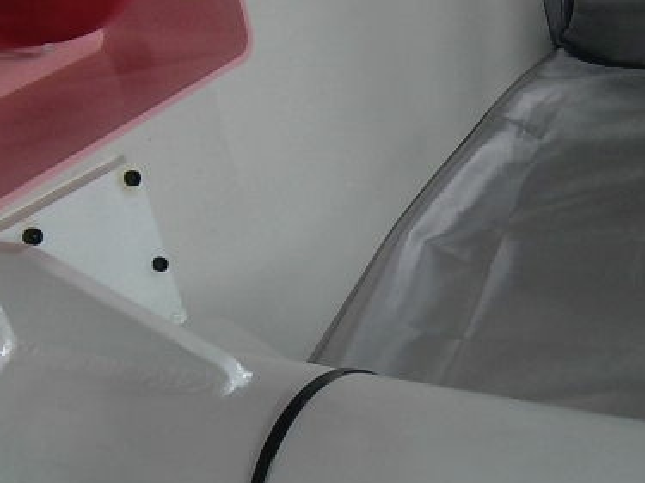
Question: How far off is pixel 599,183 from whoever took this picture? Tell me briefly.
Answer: The camera is 97cm from pixel 599,183.

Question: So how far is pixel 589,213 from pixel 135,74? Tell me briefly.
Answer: Just about 62cm.

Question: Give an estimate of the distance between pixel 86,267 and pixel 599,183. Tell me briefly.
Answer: Somewhere around 69cm.

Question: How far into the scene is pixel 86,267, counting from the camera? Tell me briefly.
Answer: 49cm from the camera.

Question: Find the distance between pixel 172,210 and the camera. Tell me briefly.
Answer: That's 57cm.

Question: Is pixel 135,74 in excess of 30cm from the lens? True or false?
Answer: True

